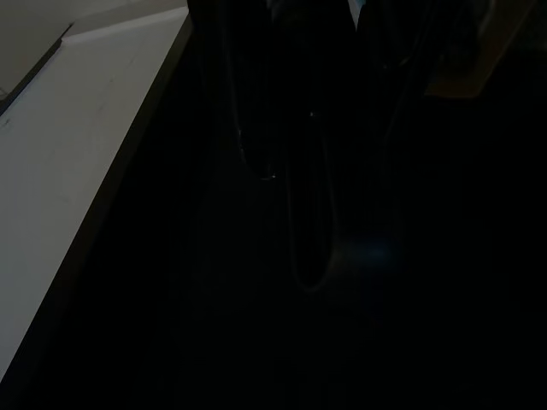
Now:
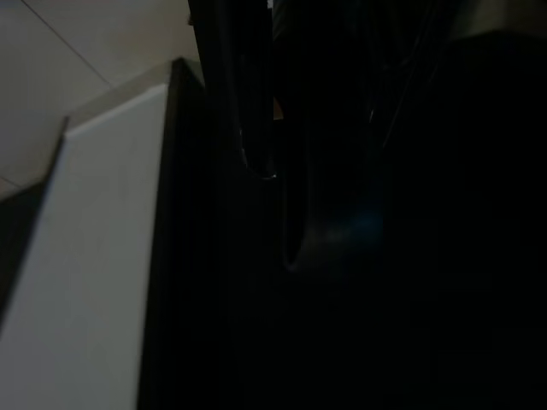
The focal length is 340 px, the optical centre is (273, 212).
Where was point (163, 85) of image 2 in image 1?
[186, 9]
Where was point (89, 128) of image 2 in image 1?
[90, 39]
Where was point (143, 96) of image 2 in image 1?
[159, 16]
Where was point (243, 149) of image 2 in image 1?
on the gripper
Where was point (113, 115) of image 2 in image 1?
[120, 31]
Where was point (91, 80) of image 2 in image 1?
out of view
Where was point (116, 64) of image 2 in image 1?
out of view
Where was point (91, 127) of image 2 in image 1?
[92, 39]
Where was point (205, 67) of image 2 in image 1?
on the gripper
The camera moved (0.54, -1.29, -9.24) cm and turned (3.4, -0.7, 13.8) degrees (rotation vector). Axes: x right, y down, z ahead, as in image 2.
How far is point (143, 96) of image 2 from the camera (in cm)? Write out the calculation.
Same point in image 1: (159, 16)
Lens distortion: small
Corrected for the turn = (159, 16) rotated by (-3.4, 0.7, -13.8) degrees = (127, 73)
Shift in y = 73 - 96 = -23 px
Pixels from centre = 73 - 212 = -139 px
Depth = (focal length · move down - pixels from centre · move ahead) / shift = (340 · (-1.29) - (-139) · (-9.24)) / (-23) = (-438.6 - 1284.36) / (-23) = -1722.96 / (-23) = 74.9 cm
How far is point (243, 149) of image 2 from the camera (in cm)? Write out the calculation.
Same point in image 1: it moves with the camera, so can't triangulate
Estimated depth ≈ 7.9 cm
